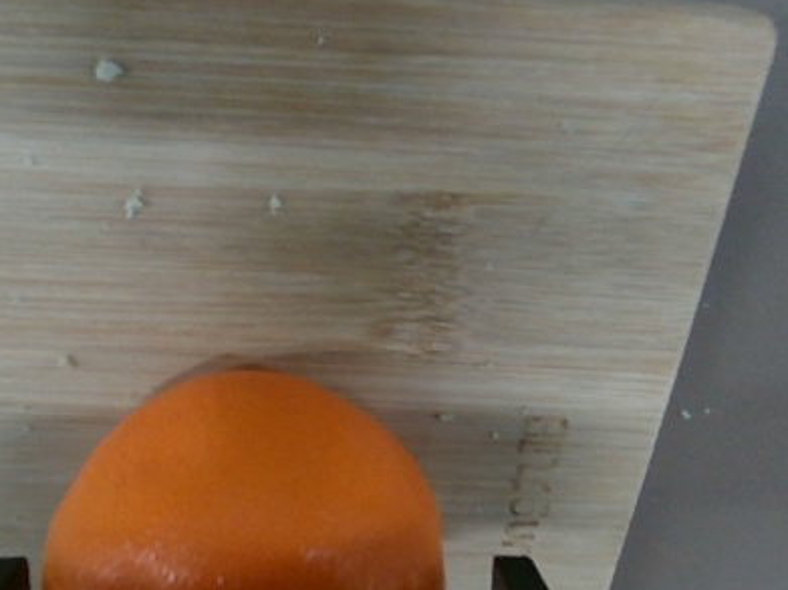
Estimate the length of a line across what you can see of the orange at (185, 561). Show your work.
True span ≈ 6.8 cm
Opposite edges: (45, 561), (442, 561)
Span in the image = 442 − 45 = 397 px
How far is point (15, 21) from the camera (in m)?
0.13
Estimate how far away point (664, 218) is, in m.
0.15
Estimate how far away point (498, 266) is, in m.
0.15
